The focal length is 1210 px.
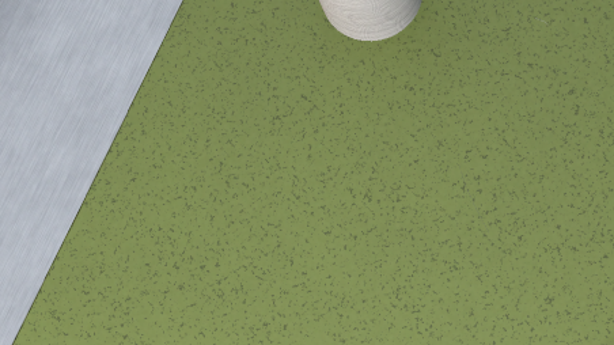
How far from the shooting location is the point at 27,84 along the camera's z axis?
5.288 feet

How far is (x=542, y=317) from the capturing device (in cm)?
78.2

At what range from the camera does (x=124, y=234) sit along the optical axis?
0.84m

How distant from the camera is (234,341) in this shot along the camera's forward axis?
0.81m

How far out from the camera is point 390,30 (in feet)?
2.73
